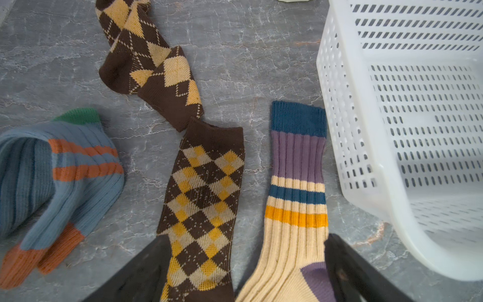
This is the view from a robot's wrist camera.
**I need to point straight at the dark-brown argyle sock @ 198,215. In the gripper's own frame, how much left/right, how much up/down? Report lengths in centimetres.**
The alignment correction needed for the dark-brown argyle sock @ 198,215 in the end effector's frame is 4.7 centimetres to the left and 5.1 centimetres down.

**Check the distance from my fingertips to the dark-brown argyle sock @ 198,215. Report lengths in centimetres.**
The fingertips are 9.7 centimetres from the dark-brown argyle sock @ 198,215.

